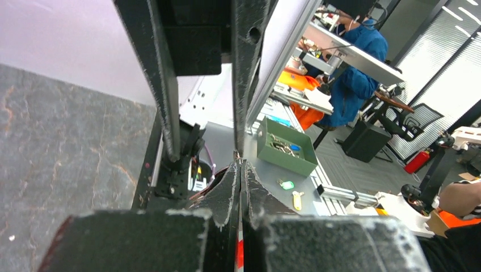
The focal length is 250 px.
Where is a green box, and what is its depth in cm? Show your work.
Pixel: (301, 164)
Opposite edges: (257, 135), (316, 160)
Size in pixels = √((316 - 257)² + (160 - 135)²) = 64 px
Real size ≈ 22.3 cm
Distance from the camera = focal length · real size / size in pixels = 250 · 22.3 / 64 = 87.1 cm
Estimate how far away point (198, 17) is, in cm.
16.2
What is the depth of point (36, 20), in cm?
63.5
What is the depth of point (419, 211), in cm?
77.5
